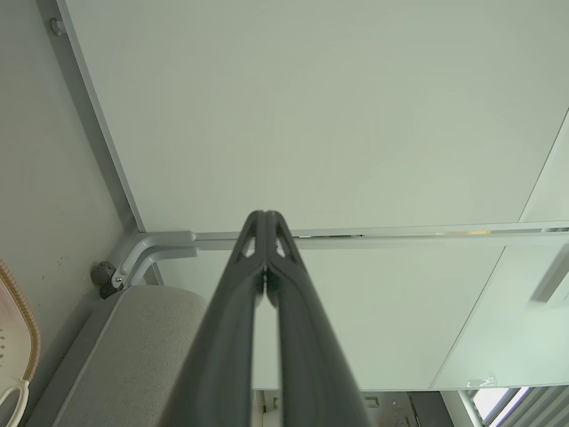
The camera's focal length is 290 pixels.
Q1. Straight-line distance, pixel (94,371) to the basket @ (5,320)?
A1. 23.9 cm

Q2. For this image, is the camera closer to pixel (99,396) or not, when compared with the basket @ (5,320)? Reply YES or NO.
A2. NO

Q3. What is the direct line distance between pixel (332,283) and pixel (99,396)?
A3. Approximately 73.4 cm.

